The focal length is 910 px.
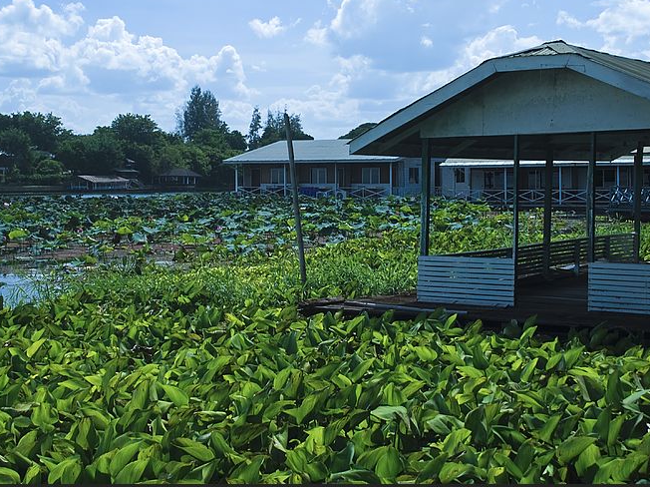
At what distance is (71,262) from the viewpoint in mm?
19263

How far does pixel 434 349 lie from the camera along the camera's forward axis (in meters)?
7.02

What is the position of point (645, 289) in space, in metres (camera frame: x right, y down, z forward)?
(3.42, 0.49, 9.94)

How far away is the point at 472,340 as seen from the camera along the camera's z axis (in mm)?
7302

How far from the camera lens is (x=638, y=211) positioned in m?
13.1

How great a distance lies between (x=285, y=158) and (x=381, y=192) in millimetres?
6252

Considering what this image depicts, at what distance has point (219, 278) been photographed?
13938 millimetres

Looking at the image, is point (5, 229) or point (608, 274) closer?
point (608, 274)

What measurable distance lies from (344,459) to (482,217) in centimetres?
2952

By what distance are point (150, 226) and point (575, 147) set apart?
15466mm

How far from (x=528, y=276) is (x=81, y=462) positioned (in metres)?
9.45

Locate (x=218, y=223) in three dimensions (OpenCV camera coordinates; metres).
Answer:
(-3.52, -0.68, 30.08)

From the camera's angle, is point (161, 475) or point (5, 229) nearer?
point (161, 475)

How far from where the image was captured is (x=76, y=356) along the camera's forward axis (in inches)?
272

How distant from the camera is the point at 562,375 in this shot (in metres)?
6.40

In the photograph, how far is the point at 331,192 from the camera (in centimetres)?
5190

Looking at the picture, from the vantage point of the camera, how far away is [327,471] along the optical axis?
4.43 metres

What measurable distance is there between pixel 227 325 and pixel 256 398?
312cm

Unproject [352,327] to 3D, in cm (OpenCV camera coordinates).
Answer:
(23, 72, 781)

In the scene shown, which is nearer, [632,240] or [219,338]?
[219,338]

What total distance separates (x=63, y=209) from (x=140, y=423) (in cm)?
3379
